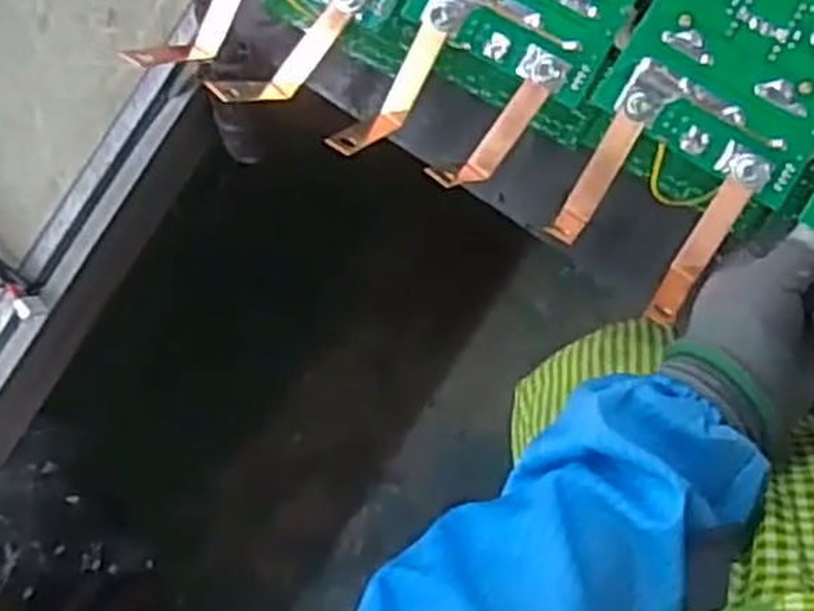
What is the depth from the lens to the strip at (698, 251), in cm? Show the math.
Edges: (740, 184), (654, 322)
Physical size parallel to the image plane ≈ 8.6 cm
Size in the image = √((740 − 654)² + (322 − 184)²) = 163 px
Focal length ≈ 910 px
Depth = focal length × physical size ÷ size in the image = 910 × 8.6 ÷ 163 = 48.0 cm
